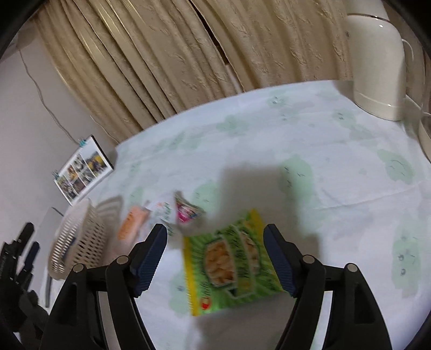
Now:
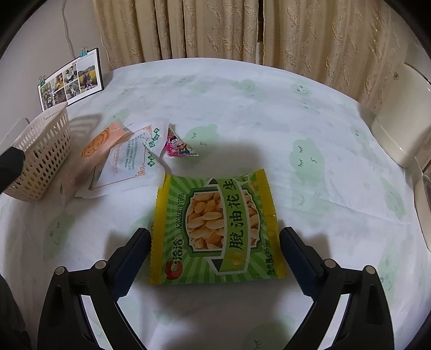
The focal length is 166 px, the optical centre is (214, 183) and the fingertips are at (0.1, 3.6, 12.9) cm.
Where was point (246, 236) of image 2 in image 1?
[249, 267]
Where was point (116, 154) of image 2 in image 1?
[144, 232]
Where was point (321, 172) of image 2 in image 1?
[311, 184]
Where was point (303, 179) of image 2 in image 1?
[294, 199]
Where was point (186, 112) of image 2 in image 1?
[186, 174]
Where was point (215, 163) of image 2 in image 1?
[219, 214]
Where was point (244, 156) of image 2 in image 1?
[240, 199]
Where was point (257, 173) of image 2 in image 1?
[251, 212]
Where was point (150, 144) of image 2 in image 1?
[166, 217]
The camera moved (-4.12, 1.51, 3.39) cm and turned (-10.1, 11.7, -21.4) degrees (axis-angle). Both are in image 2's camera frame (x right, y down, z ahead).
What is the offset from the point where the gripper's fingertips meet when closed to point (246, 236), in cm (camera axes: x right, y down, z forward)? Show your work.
Same point in image 1: (249, 267)
Lens distortion: large, but it mostly cancels out here
Without the rotation = (249, 267) rotated by (10.1, -11.7, 21.4) degrees = (189, 233)
Shift in x = 189 − 246 = -57 px
Pixels from centre = 189 − 214 = -25 px
Depth = (focal length × move right − pixels from centre × move ahead) ÷ shift = (166 × (-4.12) − (-25) × 3.39) ÷ (-57) = (-683.92 − (-84.75)) ÷ (-57) = -599.17 ÷ (-57) = 10.5 cm
Right of the camera ≈ 2.1 cm
Down from the camera ≈ 3.5 cm
From the fingertips = (right, down, depth) − fingertips = (2.1, 3.5, 10.5) − (0.1, 3.6, 12.9) = (2.0, -0.1, -2.4) cm
Would the fingertips close on that exact spot? yes
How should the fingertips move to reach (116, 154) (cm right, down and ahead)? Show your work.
Same point in image 1: (144, 232)
Lens distortion: too large to triangulate
Depth by eye ≈ 13.9 cm
Right of the camera ≈ -9.4 cm
Down from the camera ≈ -2.8 cm
From the fingertips = (right, down, depth) − fingertips = (-9.4, -2.8, 13.9) − (0.1, 3.6, 12.9) = (-9.5, -6.4, 1.0) cm
Would the fingertips close on that exact spot? no
